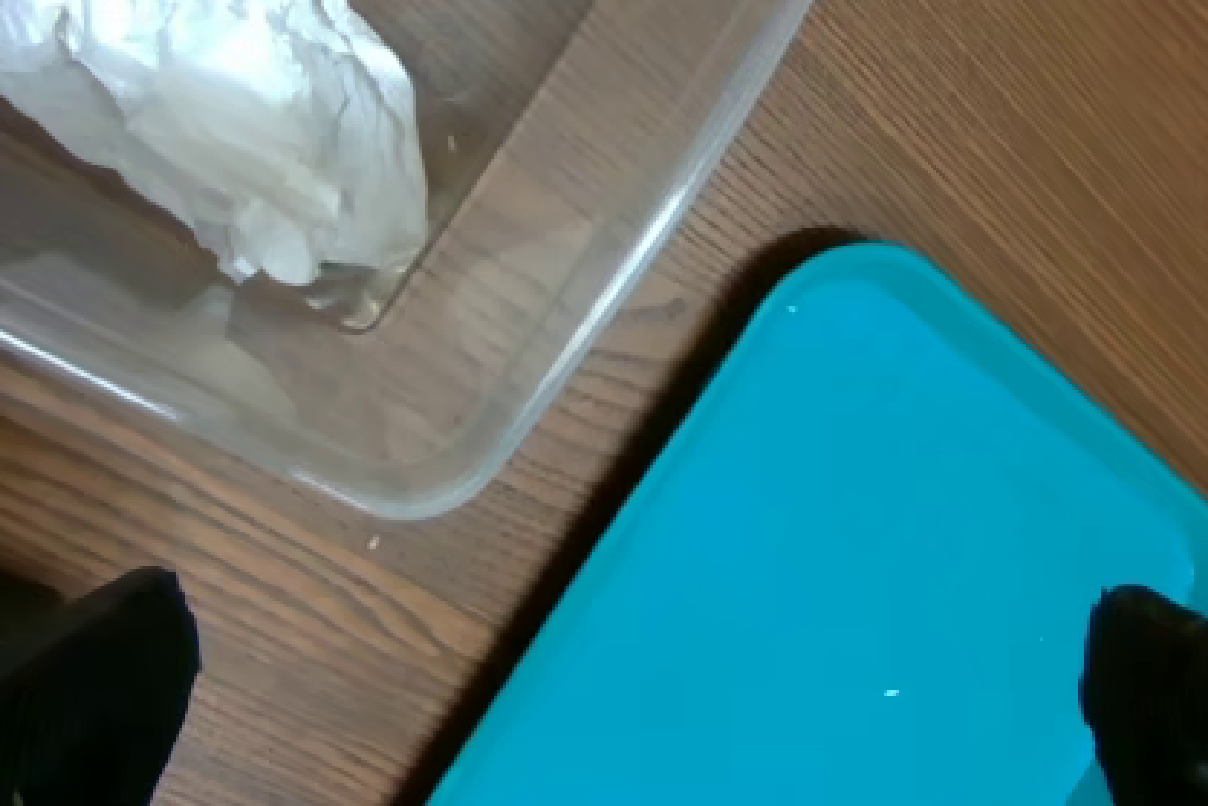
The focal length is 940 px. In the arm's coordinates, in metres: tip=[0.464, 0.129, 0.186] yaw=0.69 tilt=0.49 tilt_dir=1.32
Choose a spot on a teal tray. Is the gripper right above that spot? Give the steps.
Teal tray: at (807, 645)
Spot straight below the gripper: (374, 298)
Error right in the image ~ 0.150 m
Error up in the image ~ -0.141 m
Image right, in the arm's axes = (cos(yaw), sin(yaw)) = (cos(0.69), sin(0.69)) = (0.771, 0.637)
Image up, in the arm's axes = (-sin(yaw), cos(yaw)) = (-0.637, 0.771)
Move = error right * image right + error up * image up = 0.150 * (0.771, 0.637) + (-0.141) * (-0.637, 0.771) = (0.205, -0.013) m
Target = tip + move = (0.464, 0.129) + (0.205, -0.013) = (0.669, 0.116) m
Length of the move = sqrt(0.205**2 + (-0.013)**2) = 0.205 m
Lined up (within 0.02 m)? 0.205 >= 0.02, so no
